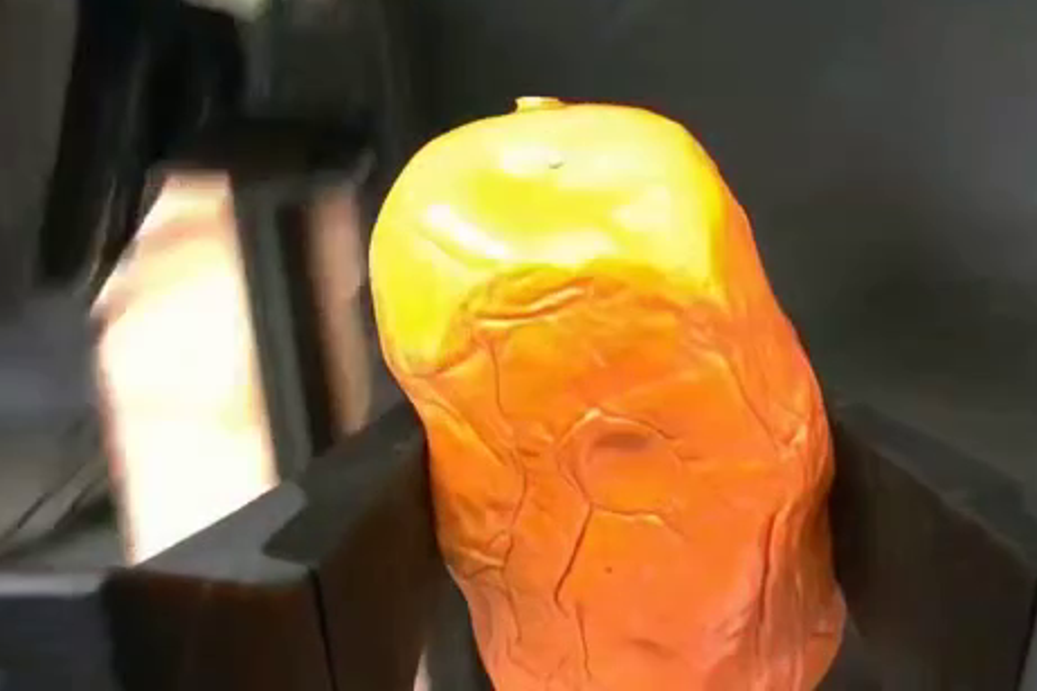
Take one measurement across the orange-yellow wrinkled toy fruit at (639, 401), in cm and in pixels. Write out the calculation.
Physical size ≈ 4.7 cm
Opposite edges: (429, 463), (803, 354)
Size in the image = √((803 − 429)² + (463 − 354)²) = 390 px
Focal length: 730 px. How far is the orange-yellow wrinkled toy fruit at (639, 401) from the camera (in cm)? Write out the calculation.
Distance from the camera = focal length × physical size ÷ size in the image = 730 × 4.7 ÷ 390 = 8.8 cm
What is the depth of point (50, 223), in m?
0.135
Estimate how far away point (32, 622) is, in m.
0.034
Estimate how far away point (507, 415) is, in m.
0.082
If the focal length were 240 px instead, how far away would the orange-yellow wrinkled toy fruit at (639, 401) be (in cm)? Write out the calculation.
Distance from the camera = focal length × physical size ÷ size in the image = 240 × 4.7 ÷ 390 = 2.9 cm
